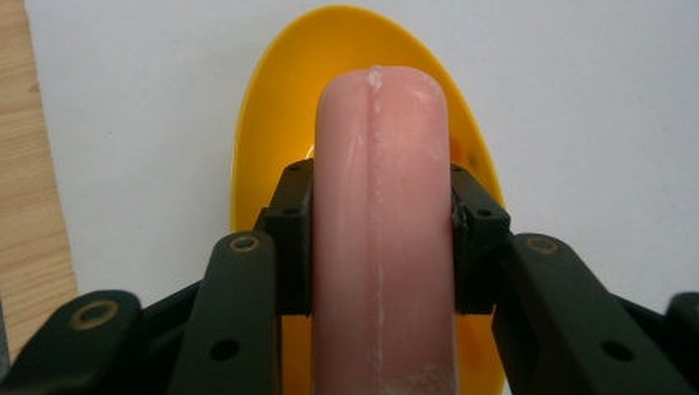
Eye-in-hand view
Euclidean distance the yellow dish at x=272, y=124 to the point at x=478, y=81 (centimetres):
10.8
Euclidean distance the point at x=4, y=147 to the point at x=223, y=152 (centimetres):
9.8
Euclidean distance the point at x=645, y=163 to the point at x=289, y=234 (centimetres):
17.7
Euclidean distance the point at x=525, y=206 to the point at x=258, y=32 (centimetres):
14.4
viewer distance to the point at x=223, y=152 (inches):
6.0
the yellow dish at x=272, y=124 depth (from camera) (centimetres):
10.7
